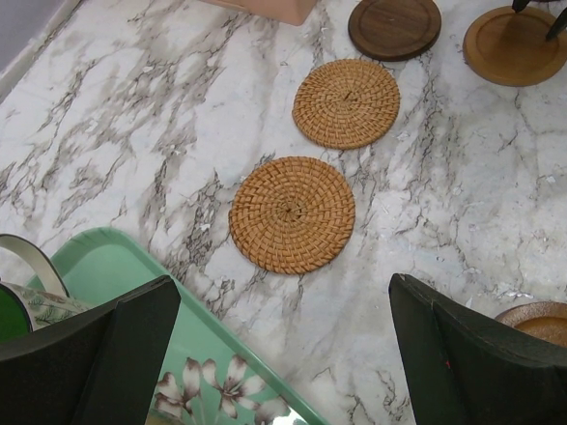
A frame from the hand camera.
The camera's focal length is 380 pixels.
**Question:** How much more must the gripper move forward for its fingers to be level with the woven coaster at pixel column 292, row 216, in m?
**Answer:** Roughly 0.136 metres.

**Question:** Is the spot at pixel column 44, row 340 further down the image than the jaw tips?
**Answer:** Yes.

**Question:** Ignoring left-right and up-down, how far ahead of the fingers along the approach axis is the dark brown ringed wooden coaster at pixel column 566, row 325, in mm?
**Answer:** About 35 millimetres, forward only.

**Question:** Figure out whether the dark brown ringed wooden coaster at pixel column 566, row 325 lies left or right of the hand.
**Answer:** I'm going with right.

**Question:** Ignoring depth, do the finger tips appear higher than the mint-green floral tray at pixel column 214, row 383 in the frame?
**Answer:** Yes.

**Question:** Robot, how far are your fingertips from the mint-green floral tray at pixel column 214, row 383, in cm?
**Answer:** About 17.4 centimetres.

